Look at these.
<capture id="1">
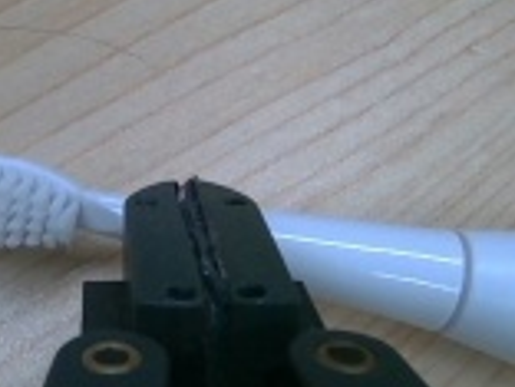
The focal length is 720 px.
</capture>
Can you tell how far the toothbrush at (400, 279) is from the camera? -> 11.1 centimeters
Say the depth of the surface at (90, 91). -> 13.2 centimeters
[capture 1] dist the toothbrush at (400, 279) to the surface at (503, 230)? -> 3.8 centimeters
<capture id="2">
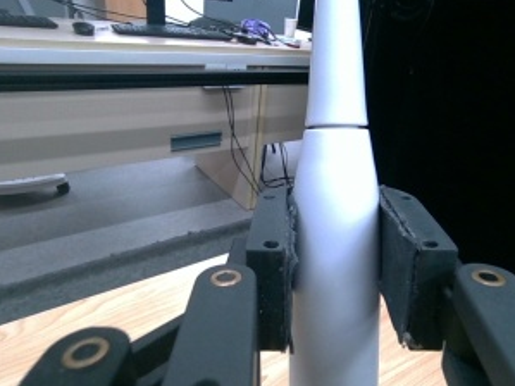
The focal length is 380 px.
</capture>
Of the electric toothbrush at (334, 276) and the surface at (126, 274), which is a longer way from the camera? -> The surface at (126, 274)
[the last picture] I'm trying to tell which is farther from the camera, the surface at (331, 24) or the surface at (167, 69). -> The surface at (167, 69)
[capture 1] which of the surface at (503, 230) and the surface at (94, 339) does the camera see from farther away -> The surface at (503, 230)
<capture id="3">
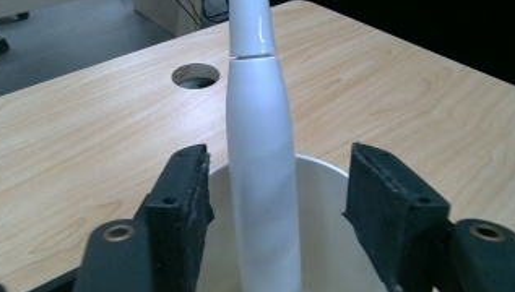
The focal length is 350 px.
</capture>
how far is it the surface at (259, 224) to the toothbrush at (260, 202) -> 0.8 centimeters
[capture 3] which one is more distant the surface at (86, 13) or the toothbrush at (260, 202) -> The surface at (86, 13)
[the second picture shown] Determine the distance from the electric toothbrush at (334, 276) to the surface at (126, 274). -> 140.9 centimeters
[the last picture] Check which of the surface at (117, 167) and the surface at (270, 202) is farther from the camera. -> The surface at (117, 167)
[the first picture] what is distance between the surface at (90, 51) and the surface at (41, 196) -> 5.1 centimeters
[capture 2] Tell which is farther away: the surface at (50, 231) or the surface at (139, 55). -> The surface at (50, 231)
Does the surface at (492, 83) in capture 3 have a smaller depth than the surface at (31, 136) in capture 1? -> No
